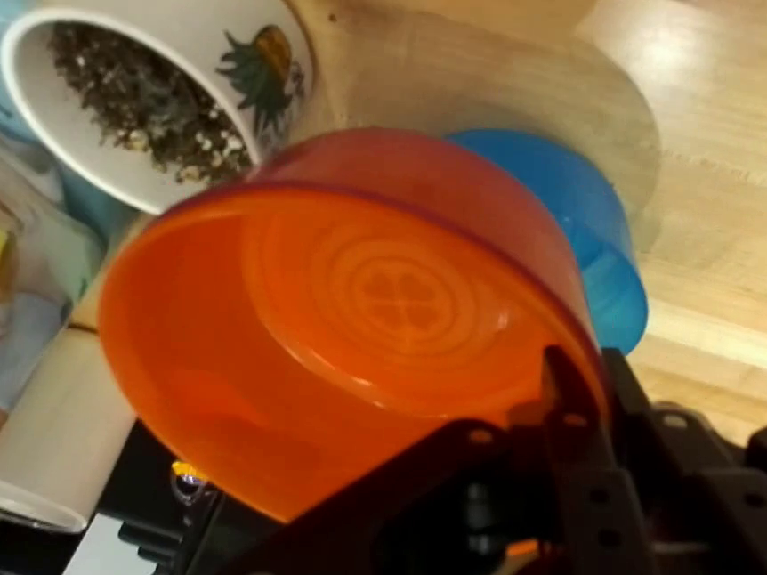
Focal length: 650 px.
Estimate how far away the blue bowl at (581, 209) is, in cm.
23.4
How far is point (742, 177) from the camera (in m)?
0.233
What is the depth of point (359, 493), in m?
0.102
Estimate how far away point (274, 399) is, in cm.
20.6
